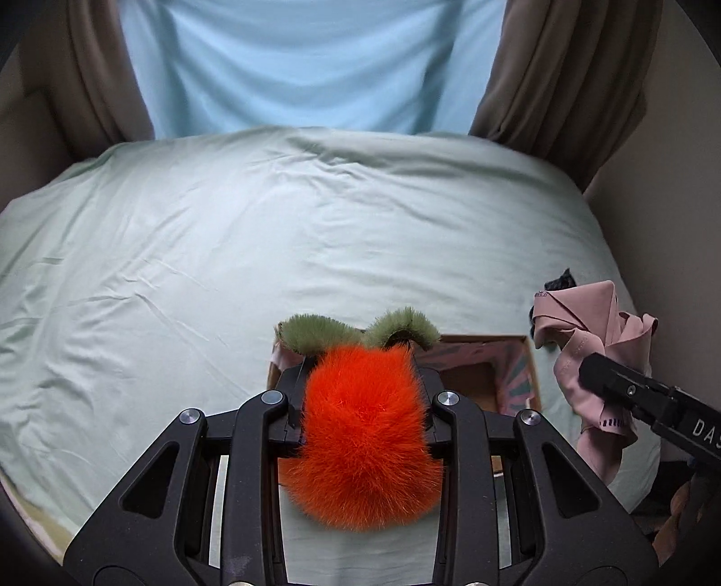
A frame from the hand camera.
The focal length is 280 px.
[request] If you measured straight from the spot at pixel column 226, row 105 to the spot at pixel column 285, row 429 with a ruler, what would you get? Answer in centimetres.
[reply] 98.0 centimetres
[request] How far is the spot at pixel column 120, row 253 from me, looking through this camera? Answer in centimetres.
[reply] 40.1 centimetres
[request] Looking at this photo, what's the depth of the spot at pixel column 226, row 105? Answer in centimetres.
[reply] 70.6 centimetres
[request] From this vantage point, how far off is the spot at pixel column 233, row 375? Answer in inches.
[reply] 13.1 inches
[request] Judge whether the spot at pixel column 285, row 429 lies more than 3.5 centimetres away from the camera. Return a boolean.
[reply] true
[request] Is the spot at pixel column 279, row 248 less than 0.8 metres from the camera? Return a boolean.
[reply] true
